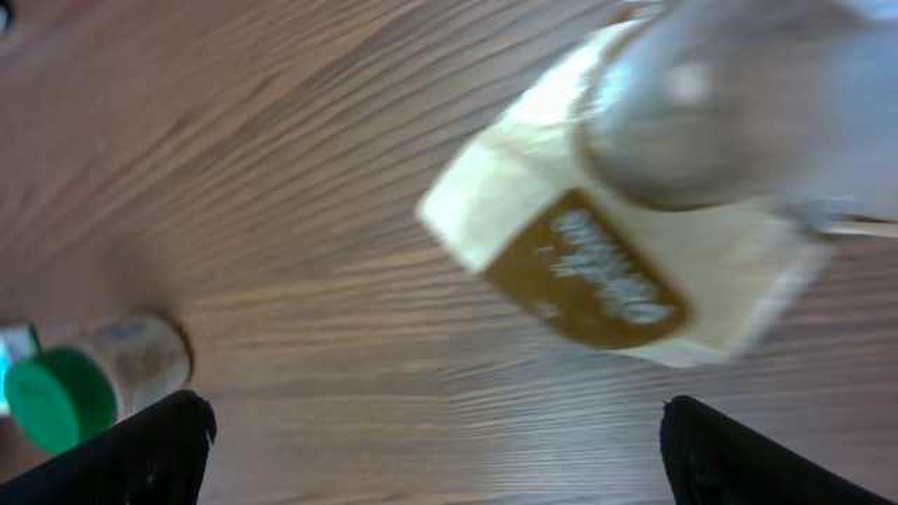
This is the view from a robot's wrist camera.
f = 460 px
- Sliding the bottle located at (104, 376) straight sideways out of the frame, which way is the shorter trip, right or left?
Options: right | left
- left
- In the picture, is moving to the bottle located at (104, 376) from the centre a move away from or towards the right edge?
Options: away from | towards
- away from
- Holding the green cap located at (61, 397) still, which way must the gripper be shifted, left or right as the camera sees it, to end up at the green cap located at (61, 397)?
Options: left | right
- left
